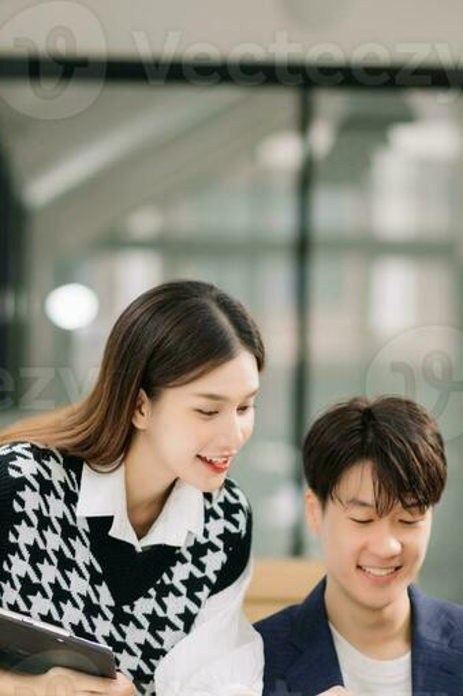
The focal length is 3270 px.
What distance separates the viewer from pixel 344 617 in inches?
177

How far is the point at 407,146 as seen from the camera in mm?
11297

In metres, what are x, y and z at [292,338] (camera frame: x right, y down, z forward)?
(0.21, -0.03, 11.31)

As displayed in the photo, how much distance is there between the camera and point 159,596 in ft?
13.8

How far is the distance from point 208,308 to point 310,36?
7228 mm

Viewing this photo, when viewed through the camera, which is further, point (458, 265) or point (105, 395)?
point (458, 265)

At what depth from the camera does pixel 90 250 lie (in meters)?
11.3

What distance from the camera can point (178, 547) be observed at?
4.24 metres

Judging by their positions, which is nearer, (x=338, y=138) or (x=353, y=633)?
(x=353, y=633)

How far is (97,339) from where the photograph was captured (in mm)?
11244

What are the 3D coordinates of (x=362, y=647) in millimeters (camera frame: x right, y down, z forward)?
(180, 411, 4479)

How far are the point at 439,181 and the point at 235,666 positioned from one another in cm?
717

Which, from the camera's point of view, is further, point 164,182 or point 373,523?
point 164,182

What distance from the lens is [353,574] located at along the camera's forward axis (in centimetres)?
435

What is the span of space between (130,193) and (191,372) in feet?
23.9

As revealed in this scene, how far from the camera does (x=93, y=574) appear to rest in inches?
165

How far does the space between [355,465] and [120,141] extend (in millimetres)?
6977

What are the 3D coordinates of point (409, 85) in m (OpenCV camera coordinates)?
(0.61, -0.90, 11.27)

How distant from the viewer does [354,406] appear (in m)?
4.43

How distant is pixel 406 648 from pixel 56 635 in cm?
97

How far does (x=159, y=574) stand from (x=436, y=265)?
7166 millimetres
